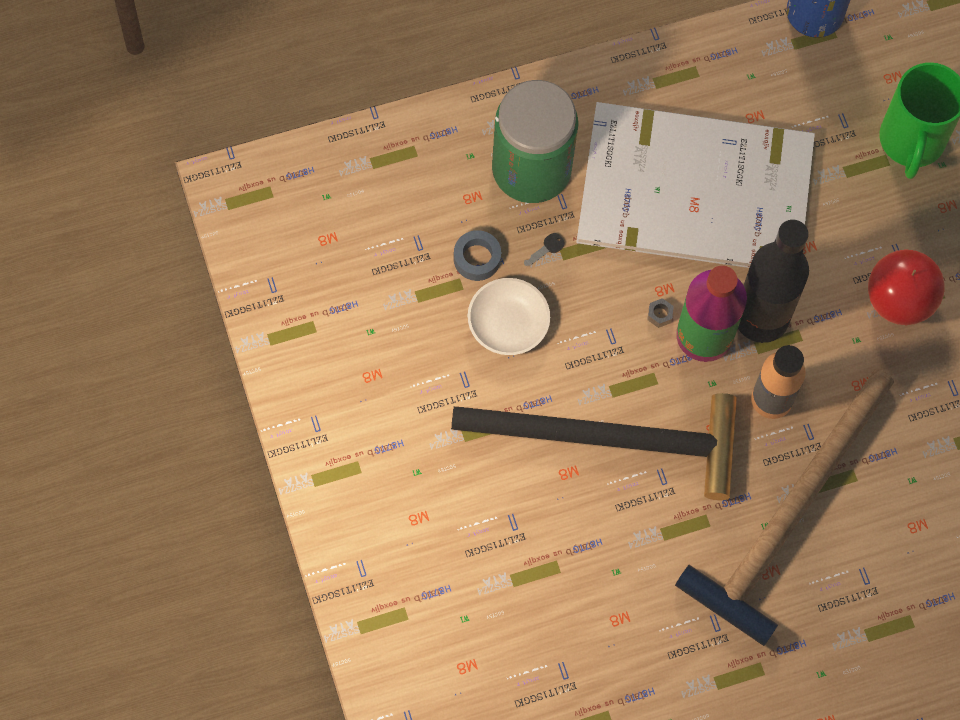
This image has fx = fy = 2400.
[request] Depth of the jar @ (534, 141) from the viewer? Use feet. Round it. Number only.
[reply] 8
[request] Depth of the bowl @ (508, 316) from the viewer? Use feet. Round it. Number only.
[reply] 8
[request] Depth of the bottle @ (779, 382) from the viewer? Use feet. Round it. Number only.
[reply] 8
